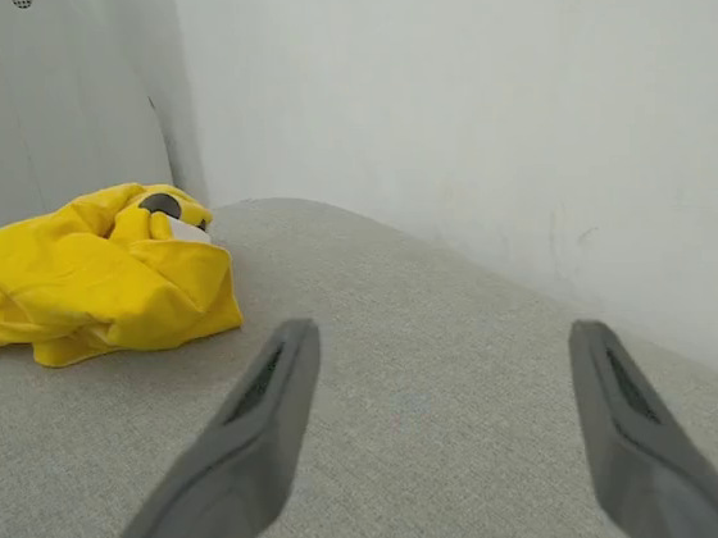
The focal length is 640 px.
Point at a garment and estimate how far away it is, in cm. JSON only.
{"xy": [89, 281], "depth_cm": 32.0}
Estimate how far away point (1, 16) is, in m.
0.826
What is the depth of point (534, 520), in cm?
26.9
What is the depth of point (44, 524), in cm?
26.0
